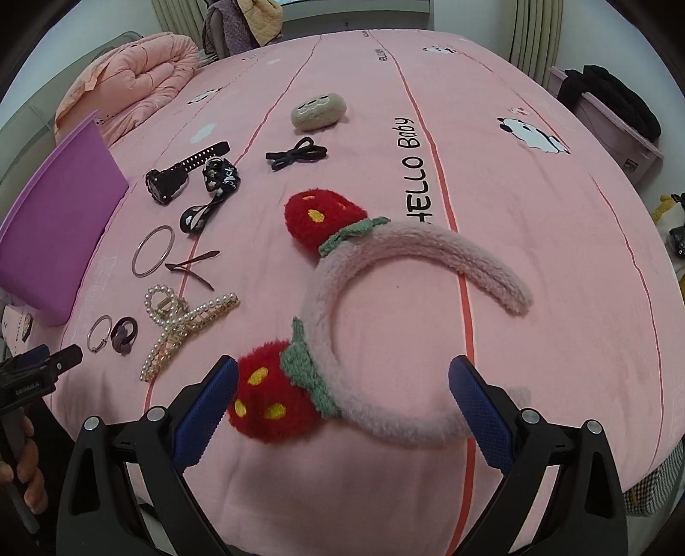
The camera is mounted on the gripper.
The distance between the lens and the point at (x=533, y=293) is 17 centimeters.
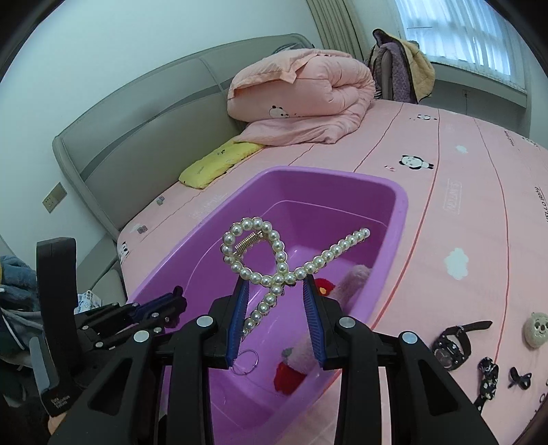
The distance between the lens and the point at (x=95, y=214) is 71 centimeters.
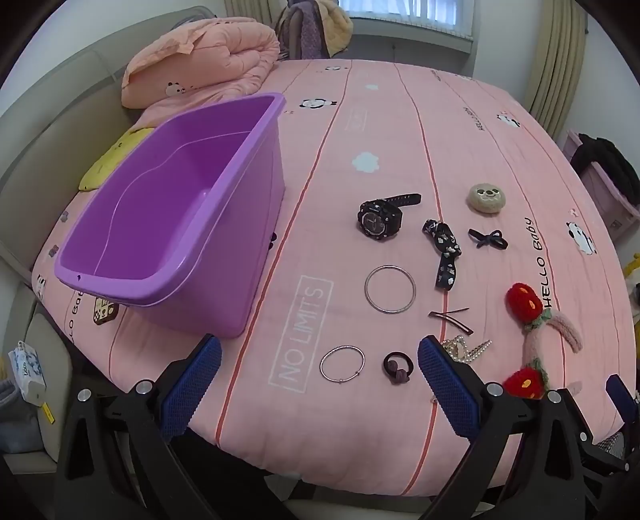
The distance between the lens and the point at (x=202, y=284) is 19 centimeters.
